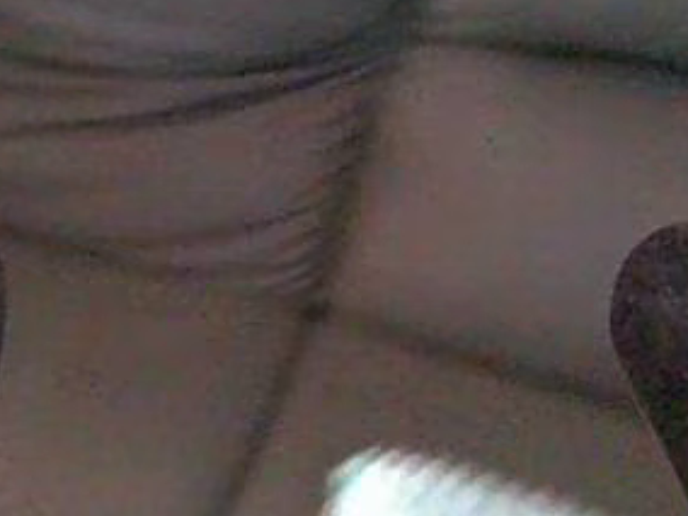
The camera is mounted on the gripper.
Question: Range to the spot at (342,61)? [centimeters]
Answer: It's roughly 77.9 centimeters from the lens.

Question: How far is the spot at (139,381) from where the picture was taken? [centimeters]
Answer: It's about 67.1 centimeters away.

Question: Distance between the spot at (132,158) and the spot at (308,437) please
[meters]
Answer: About 0.258 meters apart.

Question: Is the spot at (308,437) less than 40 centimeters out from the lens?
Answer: No.

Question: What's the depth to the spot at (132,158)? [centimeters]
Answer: 76.0 centimeters or so.

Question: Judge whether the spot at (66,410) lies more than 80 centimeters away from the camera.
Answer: No.

